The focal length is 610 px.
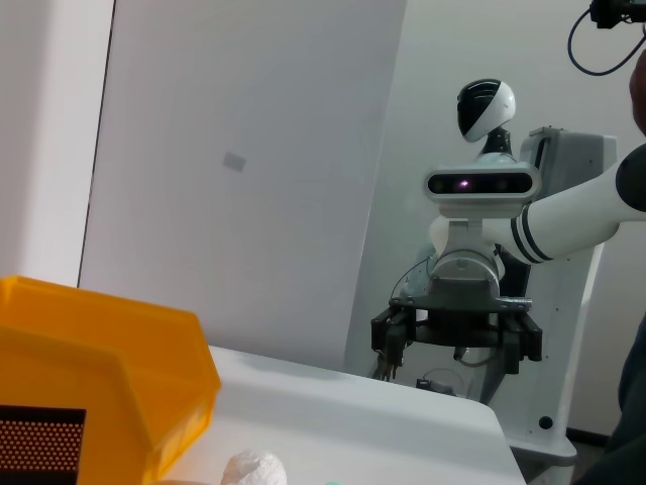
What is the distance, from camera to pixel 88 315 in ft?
1.822

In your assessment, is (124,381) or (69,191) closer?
(124,381)

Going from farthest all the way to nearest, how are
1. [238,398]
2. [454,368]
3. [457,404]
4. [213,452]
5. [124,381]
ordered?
[454,368] → [457,404] → [238,398] → [213,452] → [124,381]

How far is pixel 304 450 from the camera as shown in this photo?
58.9 cm

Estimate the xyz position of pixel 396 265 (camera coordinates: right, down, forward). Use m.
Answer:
(0.339, 0.085, 2.607)

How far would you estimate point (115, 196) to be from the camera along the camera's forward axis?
870mm

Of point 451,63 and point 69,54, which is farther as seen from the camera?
point 451,63

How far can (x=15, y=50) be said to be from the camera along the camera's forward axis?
63.7 centimetres

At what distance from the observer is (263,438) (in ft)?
1.968

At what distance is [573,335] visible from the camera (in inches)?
76.97

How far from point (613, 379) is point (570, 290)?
1.018 m

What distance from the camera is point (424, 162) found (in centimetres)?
255.9

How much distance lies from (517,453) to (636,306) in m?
1.056

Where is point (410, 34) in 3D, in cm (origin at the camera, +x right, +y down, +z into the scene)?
(38.3, -85.9, 252.5)

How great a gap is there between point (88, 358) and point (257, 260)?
18.40 inches

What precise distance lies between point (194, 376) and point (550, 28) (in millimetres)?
2411

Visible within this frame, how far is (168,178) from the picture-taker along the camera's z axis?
86.2 cm

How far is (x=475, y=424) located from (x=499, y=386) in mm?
1365

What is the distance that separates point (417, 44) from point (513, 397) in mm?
1429

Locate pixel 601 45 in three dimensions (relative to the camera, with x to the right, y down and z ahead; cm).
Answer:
(114.6, -80.3, 249.9)

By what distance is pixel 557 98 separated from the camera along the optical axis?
2502 mm

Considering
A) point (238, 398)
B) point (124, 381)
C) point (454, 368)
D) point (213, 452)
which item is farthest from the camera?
point (454, 368)

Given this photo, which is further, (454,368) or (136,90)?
(454,368)
